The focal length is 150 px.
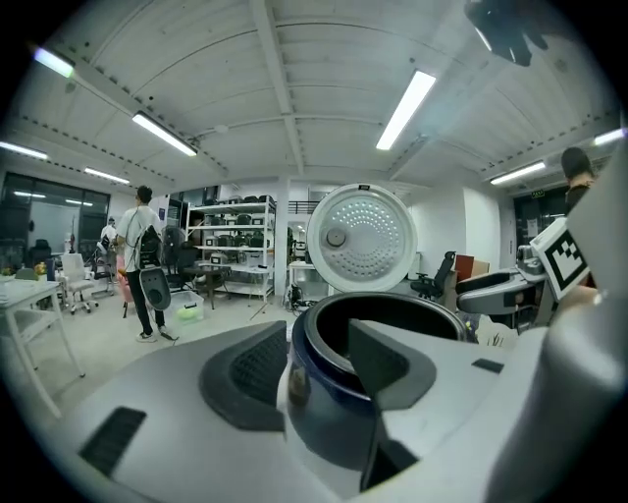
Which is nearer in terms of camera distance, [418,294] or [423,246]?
[418,294]

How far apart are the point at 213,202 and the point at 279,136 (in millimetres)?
1977

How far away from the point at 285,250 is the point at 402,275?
286.3 cm

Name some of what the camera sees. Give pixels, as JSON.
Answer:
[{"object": "cooker", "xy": [323, 393]}]

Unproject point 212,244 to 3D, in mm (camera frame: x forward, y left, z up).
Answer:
(2717, 2196, 121)

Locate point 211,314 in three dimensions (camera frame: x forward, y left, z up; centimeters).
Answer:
(182.1, 157.5, -96.6)

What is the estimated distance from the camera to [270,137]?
6.644 ft

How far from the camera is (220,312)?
192.4 centimetres

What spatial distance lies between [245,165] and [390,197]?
11.588 ft

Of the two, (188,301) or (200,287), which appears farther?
(200,287)

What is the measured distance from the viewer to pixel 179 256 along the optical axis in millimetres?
2205

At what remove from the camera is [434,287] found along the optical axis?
7.245ft

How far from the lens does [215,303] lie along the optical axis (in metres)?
2.219

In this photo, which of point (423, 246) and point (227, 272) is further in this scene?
point (423, 246)

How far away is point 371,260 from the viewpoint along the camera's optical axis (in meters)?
0.339

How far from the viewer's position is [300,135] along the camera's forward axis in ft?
6.642

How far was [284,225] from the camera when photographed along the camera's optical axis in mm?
3035

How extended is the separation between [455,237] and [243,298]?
4.404 meters
